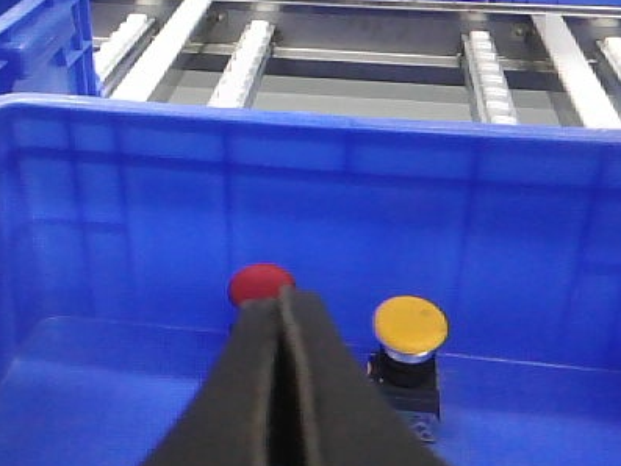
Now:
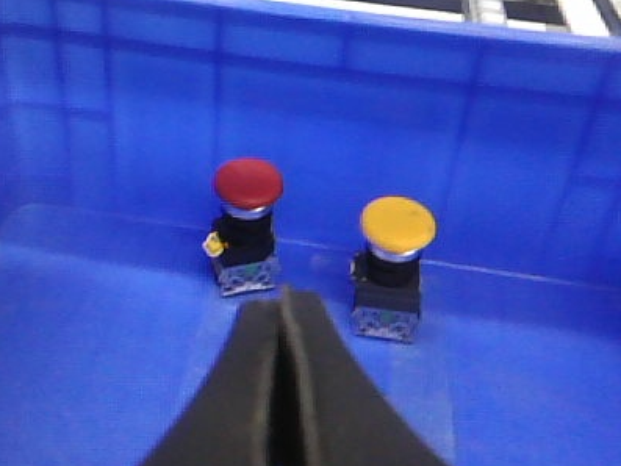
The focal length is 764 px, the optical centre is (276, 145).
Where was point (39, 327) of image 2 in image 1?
[65, 445]
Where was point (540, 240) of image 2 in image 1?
[554, 327]
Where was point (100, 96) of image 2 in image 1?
[116, 209]
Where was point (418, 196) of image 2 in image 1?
[429, 293]
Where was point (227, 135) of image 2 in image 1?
[239, 240]
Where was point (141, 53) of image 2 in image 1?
[153, 168]
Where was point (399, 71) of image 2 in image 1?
[401, 172]
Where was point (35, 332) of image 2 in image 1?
[61, 450]
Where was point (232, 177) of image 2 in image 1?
[245, 285]
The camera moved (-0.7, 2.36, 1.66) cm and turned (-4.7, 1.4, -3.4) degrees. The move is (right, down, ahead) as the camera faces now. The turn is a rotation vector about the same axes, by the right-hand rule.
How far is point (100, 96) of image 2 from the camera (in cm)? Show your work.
Same point in image 1: (116, 209)
Lens distortion: small
Corrected for the turn = (116, 209) rotated by (4.7, -1.4, 3.4) degrees = (95, 136)
Shift in y = 136 - 96 = 40 px
Pixels from centre = 136 - 145 = -9 px
Depth = (focal length * move down - pixels from centre * move ahead) / shift = (764 * 2.36 - (-9) * 1.66) / 40 = (1803.04 - (-14.94)) / 40 = 1817.98 / 40 = 45.4 cm
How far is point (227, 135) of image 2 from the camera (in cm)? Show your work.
Same point in image 1: (239, 240)
Lens distortion: small
Corrected for the turn = (239, 240) rotated by (4.7, -1.4, 3.4) degrees = (217, 174)
Shift in y = 174 - 135 = 39 px
Pixels from centre = 174 - 145 = 29 px
Depth = (focal length * move down - pixels from centre * move ahead) / shift = (764 * 2.36 - 29 * 1.66) / 39 = (1803.04 - 48.14) / 39 = 1754.9 / 39 = 45.0 cm
